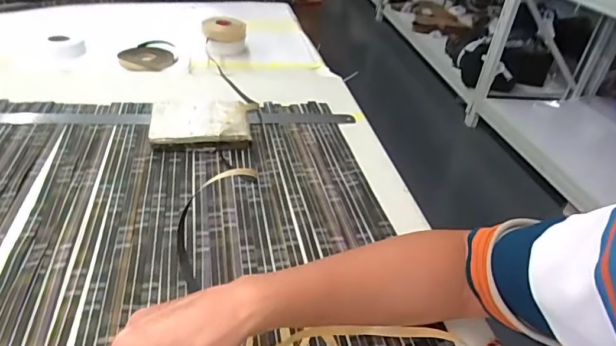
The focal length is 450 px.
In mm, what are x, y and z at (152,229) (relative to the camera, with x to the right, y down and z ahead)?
(-178, 64, 515)

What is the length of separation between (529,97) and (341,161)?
2.36 m

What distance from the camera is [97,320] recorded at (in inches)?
16.22

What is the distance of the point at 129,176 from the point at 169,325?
0.33 meters

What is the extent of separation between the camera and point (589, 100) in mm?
2516

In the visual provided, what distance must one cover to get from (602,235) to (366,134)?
1.488 feet

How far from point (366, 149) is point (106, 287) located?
41.6 cm

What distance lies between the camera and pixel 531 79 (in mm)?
2625

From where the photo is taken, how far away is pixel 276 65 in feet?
3.32

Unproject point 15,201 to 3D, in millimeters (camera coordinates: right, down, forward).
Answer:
(-343, 33, 530)

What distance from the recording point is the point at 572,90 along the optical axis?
251.2 centimetres

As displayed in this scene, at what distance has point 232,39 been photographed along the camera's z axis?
1.01m

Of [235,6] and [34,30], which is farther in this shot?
[235,6]

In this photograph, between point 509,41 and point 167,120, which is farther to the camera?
point 509,41

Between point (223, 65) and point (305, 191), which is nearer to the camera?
point (305, 191)

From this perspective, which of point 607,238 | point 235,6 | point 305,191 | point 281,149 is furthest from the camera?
point 235,6

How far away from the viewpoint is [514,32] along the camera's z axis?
2.37 m

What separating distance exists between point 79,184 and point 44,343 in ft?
0.74

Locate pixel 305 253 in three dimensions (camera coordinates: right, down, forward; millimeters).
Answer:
(-3, 91, 511)

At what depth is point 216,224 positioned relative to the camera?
53.4cm

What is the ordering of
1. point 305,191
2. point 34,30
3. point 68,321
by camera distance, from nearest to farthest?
point 68,321 < point 305,191 < point 34,30

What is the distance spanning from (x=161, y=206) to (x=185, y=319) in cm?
26.5

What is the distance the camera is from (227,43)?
1.00m
